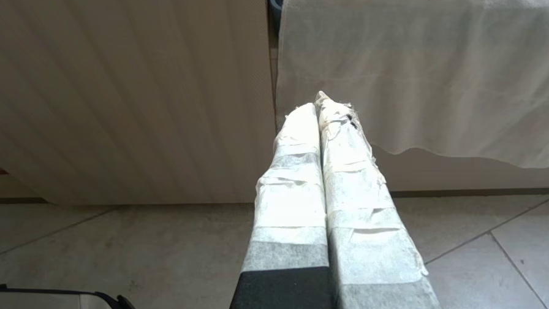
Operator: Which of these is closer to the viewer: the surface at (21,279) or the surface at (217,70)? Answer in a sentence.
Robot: Comparing the surface at (21,279) and the surface at (217,70), the smaller distance from the camera belongs to the surface at (217,70).
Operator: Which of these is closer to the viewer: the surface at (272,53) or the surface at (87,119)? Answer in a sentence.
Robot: Comparing the surface at (272,53) and the surface at (87,119), the smaller distance from the camera belongs to the surface at (272,53).
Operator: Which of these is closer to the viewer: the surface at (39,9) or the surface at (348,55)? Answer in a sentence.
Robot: Comparing the surface at (39,9) and the surface at (348,55), the smaller distance from the camera belongs to the surface at (39,9).
